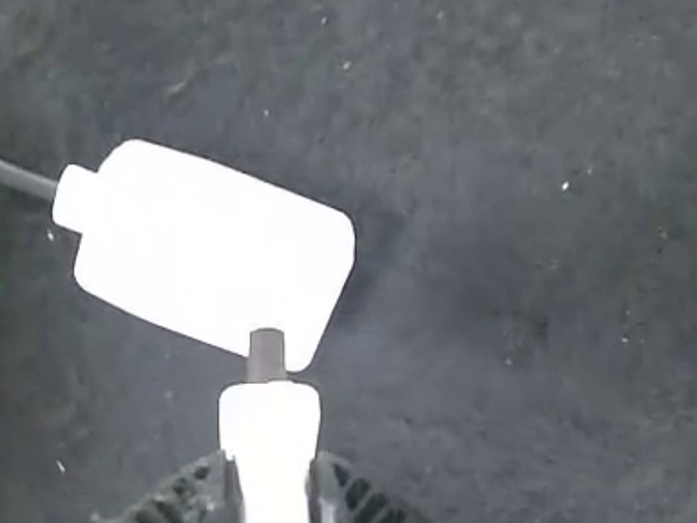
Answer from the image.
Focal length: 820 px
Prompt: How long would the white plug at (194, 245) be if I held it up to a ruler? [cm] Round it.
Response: 6

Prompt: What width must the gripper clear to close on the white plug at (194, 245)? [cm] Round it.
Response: 3

